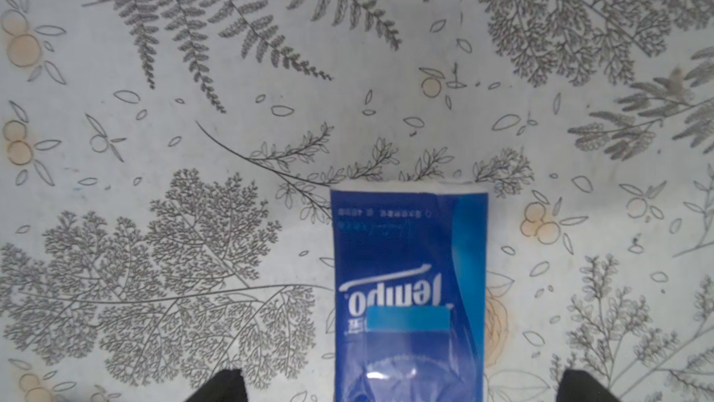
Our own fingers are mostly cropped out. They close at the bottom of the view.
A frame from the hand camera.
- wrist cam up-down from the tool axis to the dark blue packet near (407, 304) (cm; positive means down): -0.7
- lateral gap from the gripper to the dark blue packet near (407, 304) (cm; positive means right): 0.1
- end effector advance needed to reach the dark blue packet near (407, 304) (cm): 2.3
